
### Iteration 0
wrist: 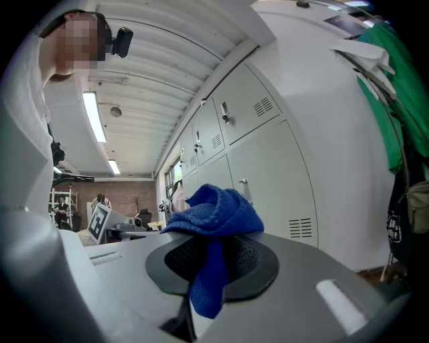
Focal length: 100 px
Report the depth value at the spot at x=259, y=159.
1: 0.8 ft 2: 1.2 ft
2

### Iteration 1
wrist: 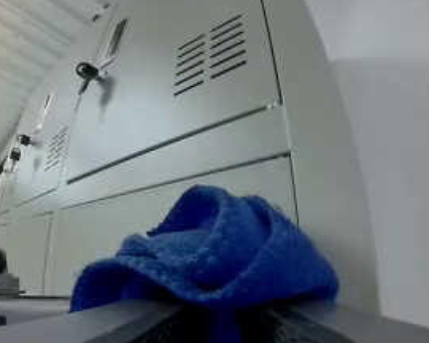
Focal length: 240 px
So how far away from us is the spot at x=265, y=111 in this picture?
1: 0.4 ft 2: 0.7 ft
1
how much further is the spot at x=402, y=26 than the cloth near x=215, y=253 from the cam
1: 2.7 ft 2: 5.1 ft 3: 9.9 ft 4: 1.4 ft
4
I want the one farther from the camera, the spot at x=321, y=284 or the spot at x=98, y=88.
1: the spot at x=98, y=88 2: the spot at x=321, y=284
1
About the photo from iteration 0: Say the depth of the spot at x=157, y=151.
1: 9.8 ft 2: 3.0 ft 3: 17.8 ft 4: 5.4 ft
1
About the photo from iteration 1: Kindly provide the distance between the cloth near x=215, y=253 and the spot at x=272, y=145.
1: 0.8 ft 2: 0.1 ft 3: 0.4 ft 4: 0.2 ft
4
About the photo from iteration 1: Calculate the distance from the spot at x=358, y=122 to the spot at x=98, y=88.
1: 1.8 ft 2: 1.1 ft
1
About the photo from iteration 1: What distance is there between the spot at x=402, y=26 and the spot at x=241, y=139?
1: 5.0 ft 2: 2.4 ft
2
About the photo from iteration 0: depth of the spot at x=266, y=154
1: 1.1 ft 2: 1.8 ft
1
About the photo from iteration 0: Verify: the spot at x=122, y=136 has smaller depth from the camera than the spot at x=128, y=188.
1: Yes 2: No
1
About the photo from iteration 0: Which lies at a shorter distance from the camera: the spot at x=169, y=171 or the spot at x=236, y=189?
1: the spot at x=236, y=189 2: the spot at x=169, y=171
1
